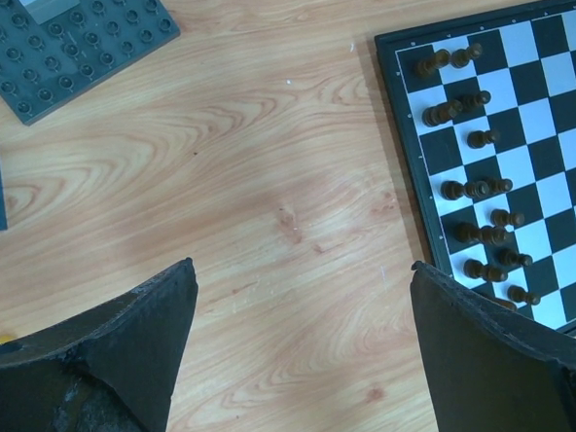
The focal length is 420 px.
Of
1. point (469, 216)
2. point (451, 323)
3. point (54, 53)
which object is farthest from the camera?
point (469, 216)

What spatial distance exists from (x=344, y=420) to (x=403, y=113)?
268 millimetres

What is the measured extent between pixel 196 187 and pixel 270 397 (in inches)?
7.18

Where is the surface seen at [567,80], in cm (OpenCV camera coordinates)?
(26.4, -12.8, 38.3)

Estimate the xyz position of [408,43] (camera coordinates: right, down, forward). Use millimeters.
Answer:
(100, -143, 345)

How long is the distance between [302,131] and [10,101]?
207 mm

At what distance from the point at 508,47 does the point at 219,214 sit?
29.4cm

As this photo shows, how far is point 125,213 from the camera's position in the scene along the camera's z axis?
318mm

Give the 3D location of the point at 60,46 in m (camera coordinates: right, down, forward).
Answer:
(-0.157, -0.118, 0.298)

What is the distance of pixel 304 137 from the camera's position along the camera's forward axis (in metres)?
0.348

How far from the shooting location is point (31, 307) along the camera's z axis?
305 millimetres

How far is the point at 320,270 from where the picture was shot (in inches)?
13.93

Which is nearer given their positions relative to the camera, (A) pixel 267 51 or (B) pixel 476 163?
(A) pixel 267 51

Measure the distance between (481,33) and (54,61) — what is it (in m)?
0.341

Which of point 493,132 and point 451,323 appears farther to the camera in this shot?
point 493,132

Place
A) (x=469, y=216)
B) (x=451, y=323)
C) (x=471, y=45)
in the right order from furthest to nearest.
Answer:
(x=469, y=216), (x=471, y=45), (x=451, y=323)

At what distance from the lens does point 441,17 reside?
14.72 inches

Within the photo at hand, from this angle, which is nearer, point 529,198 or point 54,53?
point 54,53

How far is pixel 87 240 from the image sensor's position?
1.026 feet

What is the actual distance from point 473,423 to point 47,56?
327 mm

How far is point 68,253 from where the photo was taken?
310mm

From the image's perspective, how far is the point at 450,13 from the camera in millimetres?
376

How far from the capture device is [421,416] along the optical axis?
0.379m
